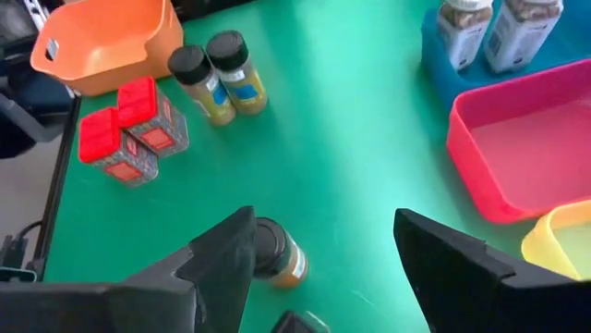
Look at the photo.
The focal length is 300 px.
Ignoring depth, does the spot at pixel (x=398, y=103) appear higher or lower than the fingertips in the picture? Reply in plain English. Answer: In the picture, the spot at pixel (x=398, y=103) appears higher than the fingertips.
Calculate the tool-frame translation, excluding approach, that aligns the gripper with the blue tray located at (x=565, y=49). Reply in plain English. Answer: Aligning the claw with the blue tray located at (x=565, y=49) in the gripper's own frame takes 12.4 inches to the right and 2.5 inches up.
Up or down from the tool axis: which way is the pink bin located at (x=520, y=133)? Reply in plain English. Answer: In the tool frame, pointing straight at the pink bin located at (x=520, y=133) requires the gripper to move down.
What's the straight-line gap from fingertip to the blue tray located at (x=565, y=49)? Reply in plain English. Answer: I'd put it at 17.3 inches.
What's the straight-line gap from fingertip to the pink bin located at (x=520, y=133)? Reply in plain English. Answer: I'd put it at 13.1 inches.
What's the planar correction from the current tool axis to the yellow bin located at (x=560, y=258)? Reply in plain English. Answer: The gripper should go 7.2 inches to the right and 3.3 inches down.
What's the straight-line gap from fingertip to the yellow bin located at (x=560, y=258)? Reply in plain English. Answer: I'd put it at 8.7 inches.
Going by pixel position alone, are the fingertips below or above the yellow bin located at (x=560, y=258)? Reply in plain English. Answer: The fingertips appear above the yellow bin located at (x=560, y=258) in the shot.
